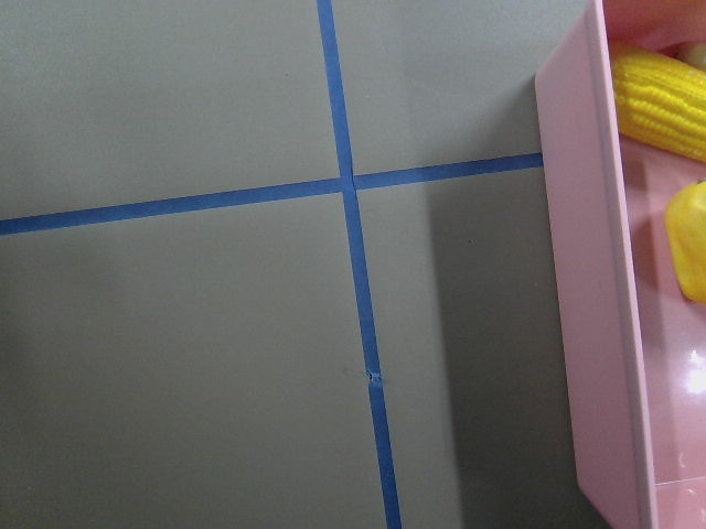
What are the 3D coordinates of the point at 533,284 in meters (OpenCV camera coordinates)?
(0.126, 0.012, 0.359)

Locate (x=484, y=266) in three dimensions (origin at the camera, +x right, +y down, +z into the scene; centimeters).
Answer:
(9.1, -0.1, 35.8)

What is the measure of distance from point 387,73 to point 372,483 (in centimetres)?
28.3

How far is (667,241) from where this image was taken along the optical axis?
1.173 feet

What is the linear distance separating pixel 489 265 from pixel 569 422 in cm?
12.5

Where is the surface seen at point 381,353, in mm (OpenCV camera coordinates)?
(19, 59, 355)

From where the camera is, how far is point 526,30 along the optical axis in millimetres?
357

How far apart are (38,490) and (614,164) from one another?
407 millimetres

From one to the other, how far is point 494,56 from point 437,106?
5.3cm

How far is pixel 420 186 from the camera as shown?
1.164 ft

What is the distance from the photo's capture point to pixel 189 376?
1.143 ft

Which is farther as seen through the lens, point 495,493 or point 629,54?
point 495,493

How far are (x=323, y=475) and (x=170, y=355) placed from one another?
0.437 ft

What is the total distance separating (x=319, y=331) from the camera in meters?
0.35

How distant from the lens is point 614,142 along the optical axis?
0.837 ft

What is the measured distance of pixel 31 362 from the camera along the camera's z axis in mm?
343

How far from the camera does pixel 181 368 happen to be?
0.35 meters

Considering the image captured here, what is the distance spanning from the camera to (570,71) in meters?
0.29

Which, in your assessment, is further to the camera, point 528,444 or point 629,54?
point 528,444

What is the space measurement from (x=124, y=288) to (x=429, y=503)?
0.841 feet
